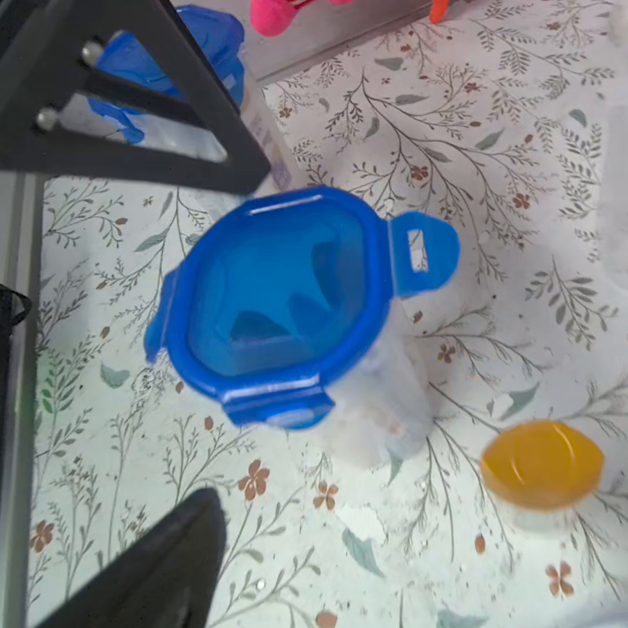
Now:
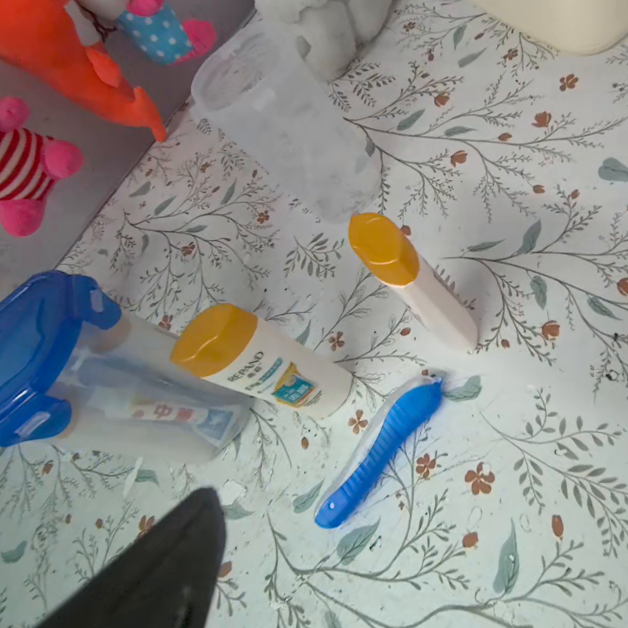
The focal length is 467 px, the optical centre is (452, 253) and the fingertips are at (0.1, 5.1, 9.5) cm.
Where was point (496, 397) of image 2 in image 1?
out of view
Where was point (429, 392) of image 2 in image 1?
out of view
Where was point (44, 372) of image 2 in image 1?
[328, 363]
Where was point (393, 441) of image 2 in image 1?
out of view
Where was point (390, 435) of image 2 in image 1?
out of view
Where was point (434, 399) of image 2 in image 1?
out of view
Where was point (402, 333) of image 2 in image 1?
out of view
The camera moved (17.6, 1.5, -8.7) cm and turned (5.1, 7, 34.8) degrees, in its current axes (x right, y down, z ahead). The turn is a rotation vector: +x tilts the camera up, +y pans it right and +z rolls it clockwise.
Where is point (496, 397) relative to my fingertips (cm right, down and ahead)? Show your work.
Same point in image 1: out of view, so can't triangulate
Depth by eye ≈ 29.4 cm
Right of the camera ≈ 2.7 cm
Down from the camera ≈ 8.5 cm
Offset = (right, down, depth) − fingertips = (2.7, 8.5, 29.4) − (0.1, 5.1, 9.5) = (2.6, 3.4, 19.9) cm
Would closing now pinch that exact spot? no
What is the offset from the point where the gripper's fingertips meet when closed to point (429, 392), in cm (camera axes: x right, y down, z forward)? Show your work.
Same point in image 1: out of view, so can't triangulate
Depth by eye ≈ 29.6 cm
Right of the camera ≈ -1.4 cm
Down from the camera ≈ 8.2 cm
Offset = (right, down, depth) − fingertips = (-1.4, 8.2, 29.6) − (0.1, 5.1, 9.5) = (-1.5, 3.1, 20.1) cm
Would closing now pinch that exact spot? no
